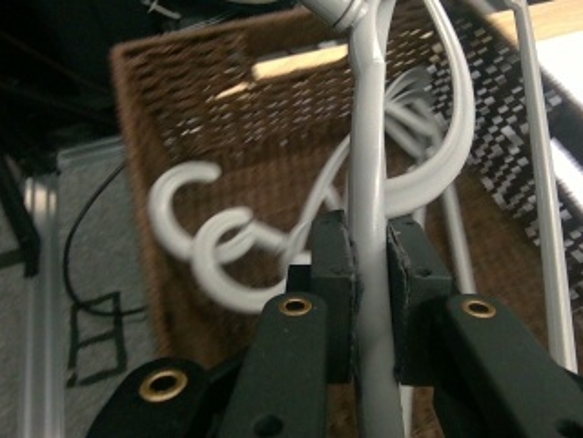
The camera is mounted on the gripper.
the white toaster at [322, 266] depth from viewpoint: White toaster not visible
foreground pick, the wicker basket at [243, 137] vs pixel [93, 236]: The wicker basket at [243, 137]
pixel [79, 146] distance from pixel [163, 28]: 48.4 cm
